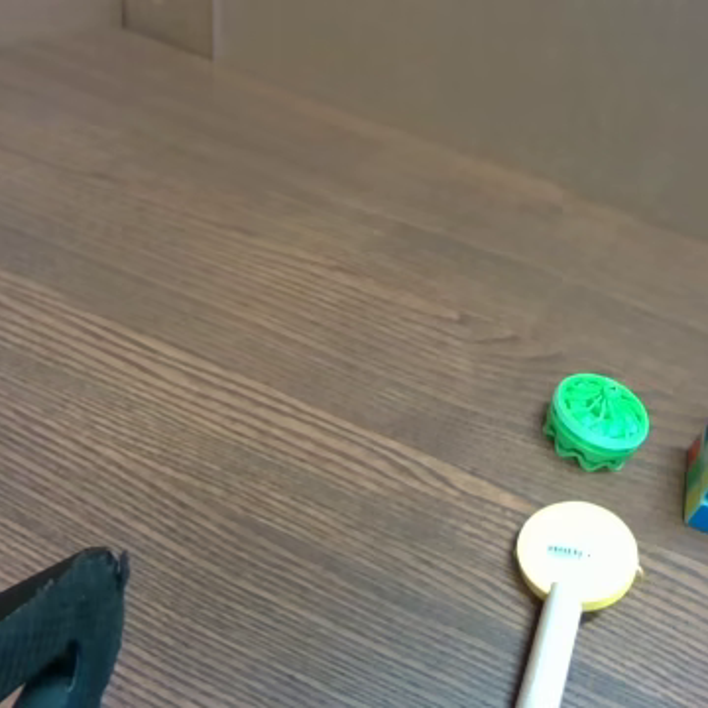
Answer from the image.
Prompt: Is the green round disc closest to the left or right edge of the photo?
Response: Right.

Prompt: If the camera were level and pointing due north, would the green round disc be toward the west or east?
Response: East.

